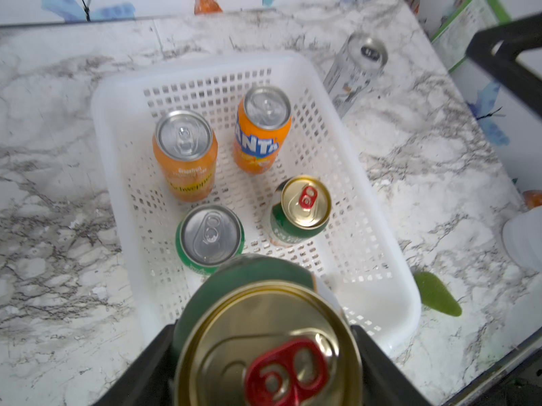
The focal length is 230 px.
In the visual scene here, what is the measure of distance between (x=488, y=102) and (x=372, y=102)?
295 mm

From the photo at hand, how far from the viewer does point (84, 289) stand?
26.3 cm

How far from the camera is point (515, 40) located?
0.145 metres

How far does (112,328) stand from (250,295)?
285 mm

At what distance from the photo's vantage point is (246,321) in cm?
7.0

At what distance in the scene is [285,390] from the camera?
6.7 centimetres

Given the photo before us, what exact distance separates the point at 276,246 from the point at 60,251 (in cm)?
27.3

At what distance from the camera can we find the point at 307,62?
305 millimetres

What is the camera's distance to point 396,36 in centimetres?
54.2

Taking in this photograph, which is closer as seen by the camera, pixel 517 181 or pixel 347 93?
pixel 347 93

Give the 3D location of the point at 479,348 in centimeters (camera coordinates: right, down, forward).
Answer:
(32.9, 21.6, 37.3)

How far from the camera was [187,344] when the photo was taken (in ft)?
0.214

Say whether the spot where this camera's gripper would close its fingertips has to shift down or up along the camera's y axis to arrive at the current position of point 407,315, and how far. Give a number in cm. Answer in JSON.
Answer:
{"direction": "down", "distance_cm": 6.0}

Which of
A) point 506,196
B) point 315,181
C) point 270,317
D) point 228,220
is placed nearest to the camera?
point 270,317

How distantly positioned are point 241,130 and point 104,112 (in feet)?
0.462

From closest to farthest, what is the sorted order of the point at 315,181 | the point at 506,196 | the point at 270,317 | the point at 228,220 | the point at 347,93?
the point at 270,317
the point at 228,220
the point at 315,181
the point at 347,93
the point at 506,196

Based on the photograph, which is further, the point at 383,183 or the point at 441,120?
the point at 441,120

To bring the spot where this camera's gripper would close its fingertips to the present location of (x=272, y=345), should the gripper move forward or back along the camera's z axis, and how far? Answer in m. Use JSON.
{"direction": "back", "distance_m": 0.025}

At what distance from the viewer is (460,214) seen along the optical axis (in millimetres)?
440

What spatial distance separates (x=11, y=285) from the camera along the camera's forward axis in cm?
24.7

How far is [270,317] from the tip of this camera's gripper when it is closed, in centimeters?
3.0

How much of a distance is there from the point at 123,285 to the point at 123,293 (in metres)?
0.010

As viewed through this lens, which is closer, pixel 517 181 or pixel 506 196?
pixel 506 196

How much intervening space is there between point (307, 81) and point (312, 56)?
0.682 ft

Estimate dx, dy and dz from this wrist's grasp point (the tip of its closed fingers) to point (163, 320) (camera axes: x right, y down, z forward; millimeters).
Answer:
(-93, 48, 105)

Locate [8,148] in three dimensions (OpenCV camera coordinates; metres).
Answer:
(-0.346, -0.068, 0.285)

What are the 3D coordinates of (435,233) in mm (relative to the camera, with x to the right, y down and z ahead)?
(289, 51, 415)
